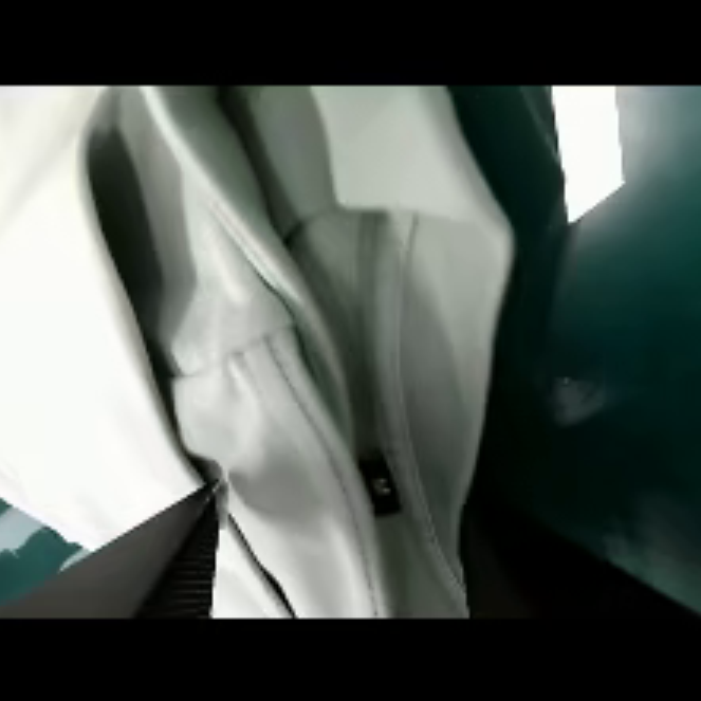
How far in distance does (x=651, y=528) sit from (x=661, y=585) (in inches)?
0.52

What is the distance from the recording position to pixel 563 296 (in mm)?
124

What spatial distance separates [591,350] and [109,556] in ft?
0.29

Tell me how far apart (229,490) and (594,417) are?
0.248 feet

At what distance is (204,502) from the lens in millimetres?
147

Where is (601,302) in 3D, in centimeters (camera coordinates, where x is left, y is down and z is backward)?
(-4.0, -0.8, -12.0)

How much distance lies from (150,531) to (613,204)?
9.5 centimetres

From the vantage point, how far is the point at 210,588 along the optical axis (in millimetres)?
150

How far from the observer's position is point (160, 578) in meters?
0.12

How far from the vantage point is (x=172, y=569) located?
0.403 ft

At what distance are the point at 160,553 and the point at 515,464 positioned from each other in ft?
0.23

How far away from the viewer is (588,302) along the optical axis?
12.2 centimetres

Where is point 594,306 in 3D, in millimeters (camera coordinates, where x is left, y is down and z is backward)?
(-39, -7, -121)

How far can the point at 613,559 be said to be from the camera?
14.3cm

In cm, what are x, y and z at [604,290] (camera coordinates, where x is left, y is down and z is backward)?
(-4.0, -0.9, -11.9)

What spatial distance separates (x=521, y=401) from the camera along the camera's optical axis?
0.453 feet

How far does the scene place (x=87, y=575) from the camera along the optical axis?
0.11 metres
